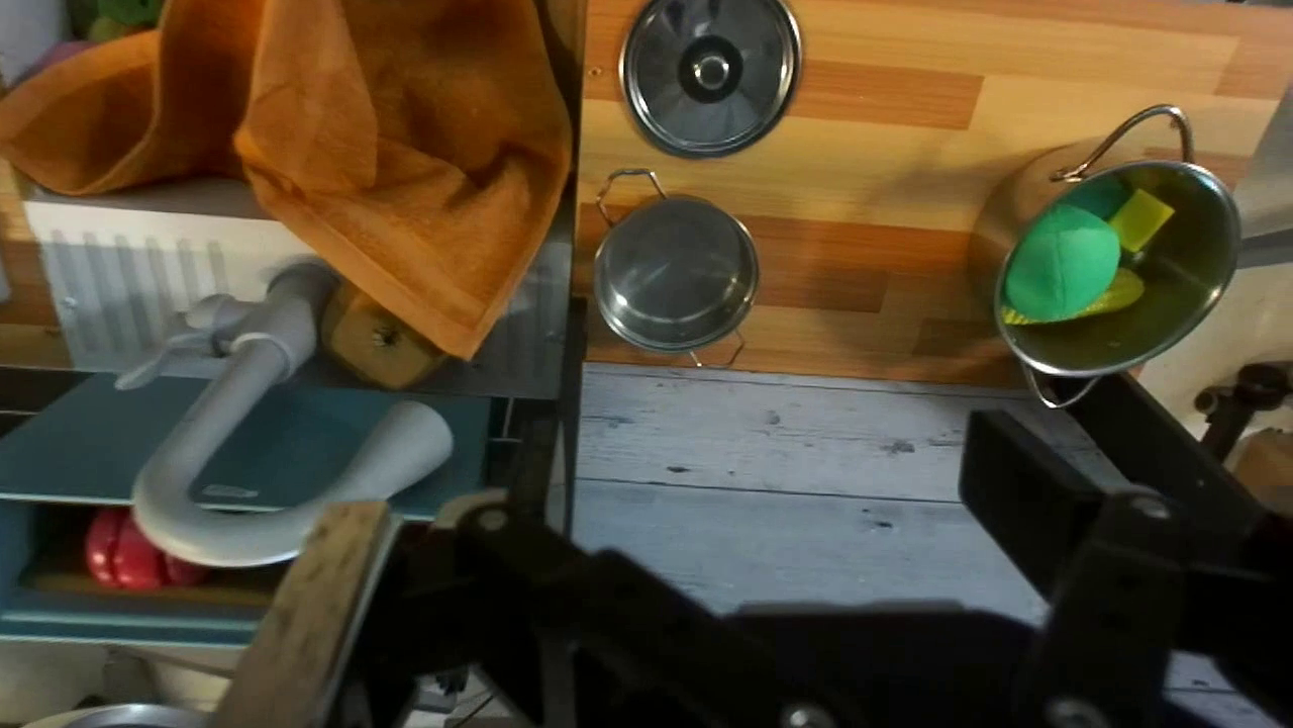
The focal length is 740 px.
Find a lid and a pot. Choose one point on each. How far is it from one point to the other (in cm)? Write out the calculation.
Lid: pixel (711, 49), depth ~ 39.7 cm
Pot: pixel (1088, 347), depth ~ 41.8 cm
Difference across the image ~ 26.7 cm
Depth difference = 41.8 - 39.7 = 2.1 cm
Distance = sqrt(difference across the image**2 + depth difference**2) = sqrt(26.7**2 + 2.1**2) = 26.8 cm
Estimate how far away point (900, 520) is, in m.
0.396
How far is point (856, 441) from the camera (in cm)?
45.0
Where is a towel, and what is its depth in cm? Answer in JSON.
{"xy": [424, 160], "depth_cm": 46.2}
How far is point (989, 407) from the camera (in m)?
0.488
